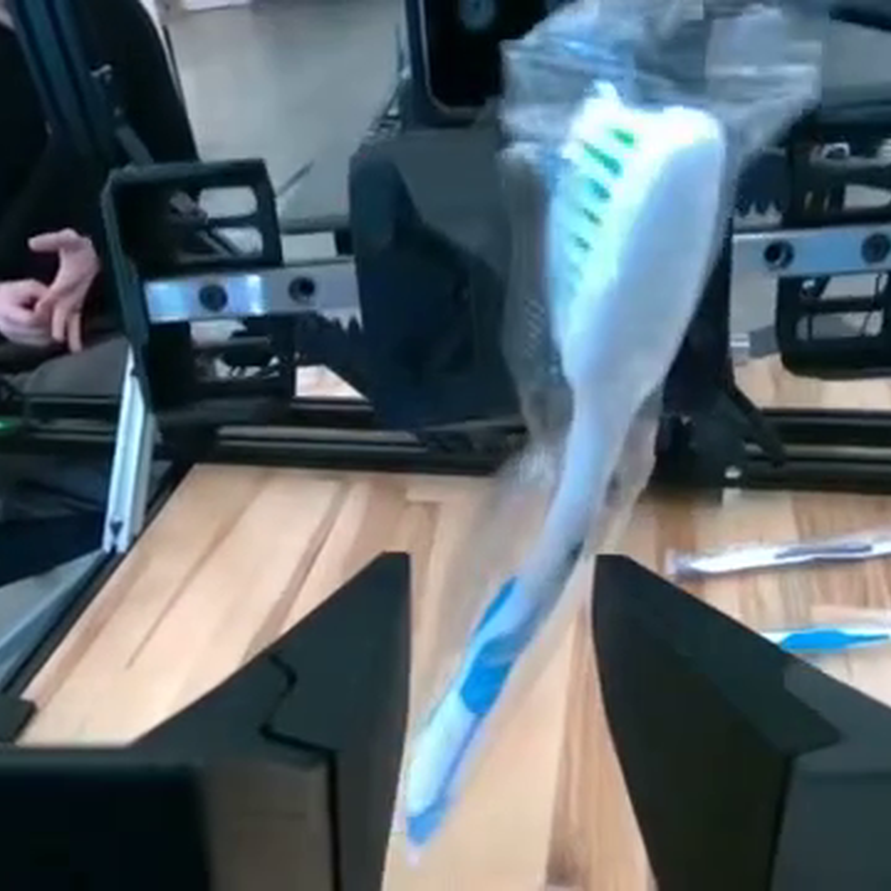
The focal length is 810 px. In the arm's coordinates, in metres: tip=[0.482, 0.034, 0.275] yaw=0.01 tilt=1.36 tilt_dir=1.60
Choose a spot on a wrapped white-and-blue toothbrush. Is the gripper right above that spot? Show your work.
Wrapped white-and-blue toothbrush: at (587, 372)
Going straight down, the gripper lands: below the picture
Error right in the picture ≈ 0.011 m
Error up in the picture ≈ -0.007 m (as if seen from straight overhead; perspective puts the point's pixel above the landing spot)
Picture right, in the arm's axes = (cos(yaw), sin(yaw)) = (cos(0.01), sin(0.01)) = (1.000, 0.010)
Picture up, in the arm's axes = (-sin(yaw), cos(yaw)) = (-0.010, 1.000)
Move = error right × picture right + error up × picture up = 0.011 × (1.000, 0.010) + (-0.007) × (-0.010, 1.000) = (0.011, -0.007) m
Target = tip + move = (0.482, 0.034) + (0.011, -0.007) = (0.493, 0.027) m
Length of the move = √(0.011² + (-0.007)²) = 0.013 m
Lined up (within 0.02 m)? 0.013 < 0.02, so yes
